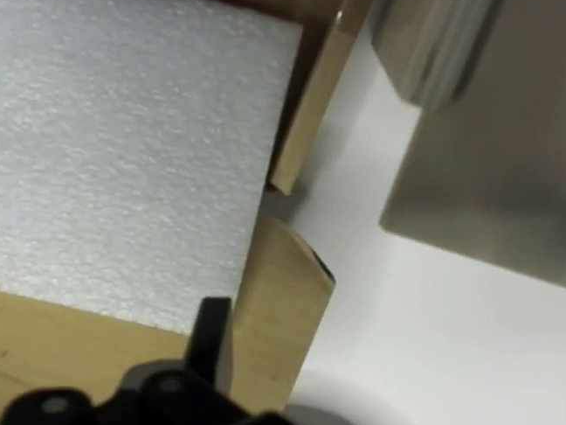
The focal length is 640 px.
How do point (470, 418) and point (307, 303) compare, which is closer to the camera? point (307, 303)
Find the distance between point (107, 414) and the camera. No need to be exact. 11 cm
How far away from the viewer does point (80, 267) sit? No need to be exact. 22 cm
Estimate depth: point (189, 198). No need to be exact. 22 cm
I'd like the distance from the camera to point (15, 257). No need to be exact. 22 cm
